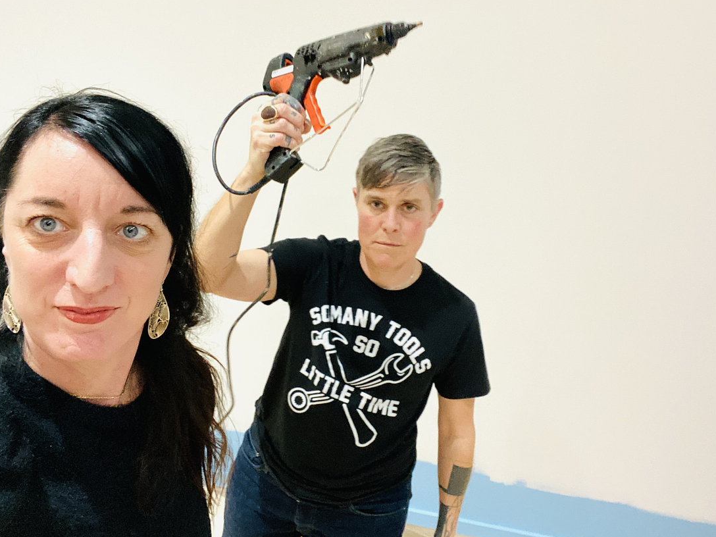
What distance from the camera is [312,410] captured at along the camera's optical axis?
3.68ft

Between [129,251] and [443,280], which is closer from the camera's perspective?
[129,251]

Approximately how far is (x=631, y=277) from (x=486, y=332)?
1.69 ft

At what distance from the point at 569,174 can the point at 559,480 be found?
1168mm

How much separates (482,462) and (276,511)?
3.55ft

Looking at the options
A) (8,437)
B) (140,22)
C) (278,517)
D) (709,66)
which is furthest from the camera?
(140,22)

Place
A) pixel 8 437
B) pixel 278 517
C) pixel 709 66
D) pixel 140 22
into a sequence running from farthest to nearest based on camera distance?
pixel 140 22
pixel 709 66
pixel 278 517
pixel 8 437

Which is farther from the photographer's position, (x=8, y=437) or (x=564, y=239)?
(x=564, y=239)

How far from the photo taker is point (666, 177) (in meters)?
1.60

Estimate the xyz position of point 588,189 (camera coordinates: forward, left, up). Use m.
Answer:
(1.65, -0.76, 0.26)

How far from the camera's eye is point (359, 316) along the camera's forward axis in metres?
1.11

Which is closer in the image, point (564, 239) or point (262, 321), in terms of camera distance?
point (564, 239)

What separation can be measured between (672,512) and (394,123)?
178 cm

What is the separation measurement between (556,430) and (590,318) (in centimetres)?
46

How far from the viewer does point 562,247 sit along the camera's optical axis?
5.61 ft

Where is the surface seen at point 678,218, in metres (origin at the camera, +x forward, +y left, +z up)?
(1.62, -1.04, 0.16)

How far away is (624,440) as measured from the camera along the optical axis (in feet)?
6.08

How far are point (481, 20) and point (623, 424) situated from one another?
1.50m

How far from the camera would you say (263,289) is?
1.10 m

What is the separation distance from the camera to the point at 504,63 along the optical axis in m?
1.61

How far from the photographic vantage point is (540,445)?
191 centimetres

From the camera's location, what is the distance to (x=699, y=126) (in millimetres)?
1546

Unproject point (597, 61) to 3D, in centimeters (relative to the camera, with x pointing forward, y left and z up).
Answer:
(156, -75, 65)
